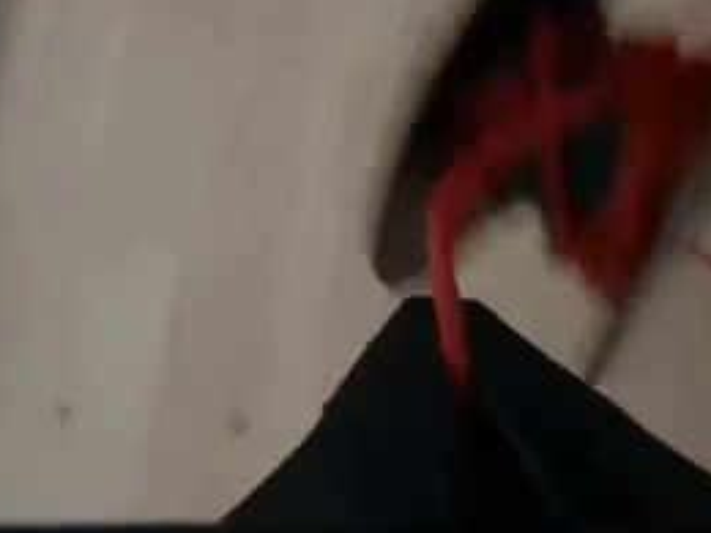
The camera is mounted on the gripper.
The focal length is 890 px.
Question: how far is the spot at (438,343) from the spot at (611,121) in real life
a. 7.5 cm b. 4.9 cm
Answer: b. 4.9 cm

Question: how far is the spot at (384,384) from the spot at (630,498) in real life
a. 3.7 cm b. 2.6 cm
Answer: b. 2.6 cm

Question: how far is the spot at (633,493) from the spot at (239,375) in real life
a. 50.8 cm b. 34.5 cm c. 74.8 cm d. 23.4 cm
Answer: d. 23.4 cm

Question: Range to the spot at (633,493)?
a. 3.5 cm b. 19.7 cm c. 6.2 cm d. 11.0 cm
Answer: c. 6.2 cm

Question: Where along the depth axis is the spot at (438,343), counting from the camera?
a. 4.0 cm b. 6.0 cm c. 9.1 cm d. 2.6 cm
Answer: c. 9.1 cm

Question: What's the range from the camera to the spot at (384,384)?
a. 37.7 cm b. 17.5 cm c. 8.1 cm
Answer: c. 8.1 cm

